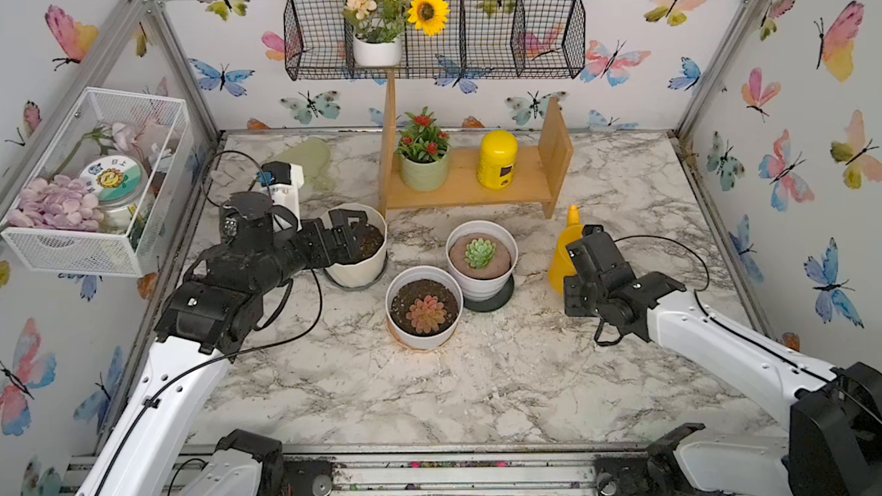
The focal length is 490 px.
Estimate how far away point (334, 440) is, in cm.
80.0
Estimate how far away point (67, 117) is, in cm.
70.1
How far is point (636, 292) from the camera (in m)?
0.622
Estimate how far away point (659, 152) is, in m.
1.204
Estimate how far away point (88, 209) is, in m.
0.626
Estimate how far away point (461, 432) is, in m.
0.808
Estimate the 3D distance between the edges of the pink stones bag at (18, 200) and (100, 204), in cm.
8.7
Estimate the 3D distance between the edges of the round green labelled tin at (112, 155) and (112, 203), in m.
0.071
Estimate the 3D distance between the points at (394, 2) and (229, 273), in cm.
57.0
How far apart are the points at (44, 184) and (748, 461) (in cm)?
88.3
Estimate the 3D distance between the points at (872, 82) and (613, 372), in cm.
62.6
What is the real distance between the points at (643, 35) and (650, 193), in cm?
34.7
